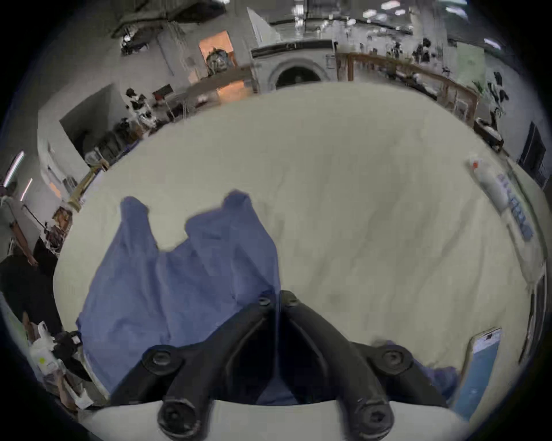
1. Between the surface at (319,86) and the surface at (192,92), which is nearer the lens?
the surface at (319,86)
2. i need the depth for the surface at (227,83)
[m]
1.043 metres
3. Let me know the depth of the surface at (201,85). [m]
1.026 metres
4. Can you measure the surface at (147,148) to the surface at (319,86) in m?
0.873 metres
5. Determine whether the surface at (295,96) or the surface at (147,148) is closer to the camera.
the surface at (295,96)
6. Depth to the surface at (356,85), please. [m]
0.480 metres
